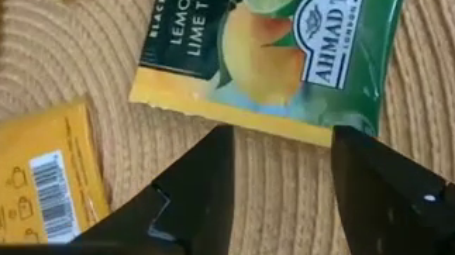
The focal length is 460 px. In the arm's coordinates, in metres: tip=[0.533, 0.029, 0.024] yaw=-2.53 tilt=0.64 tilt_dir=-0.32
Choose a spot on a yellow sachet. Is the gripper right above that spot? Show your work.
Yellow sachet: pixel (11, 179)
Where the gripper would land: (317, 151)
Error right in the image ≈ -0.106 m
Error up in the image ≈ -0.011 m
Image right, in the arm's axes = (cos(yaw), sin(yaw)) = (cos(-2.53), sin(-2.53)) = (-0.819, -0.574)
Image up, in the arm's axes = (-sin(yaw), cos(yaw)) = (0.574, -0.819)
Move = error right * image right + error up * image up = -0.106 * (-0.819, -0.574) + (-0.011) * (0.574, -0.819) = (0.080, 0.070) m
Target = tip + move = (0.533, 0.029) + (0.080, 0.070) = (0.613, 0.099) m
Length of the move = sqrt(0.080^2 + 0.070^2) = 0.106 m
Lined up (within 0.02 m)? 0.106 >= 0.02, so no
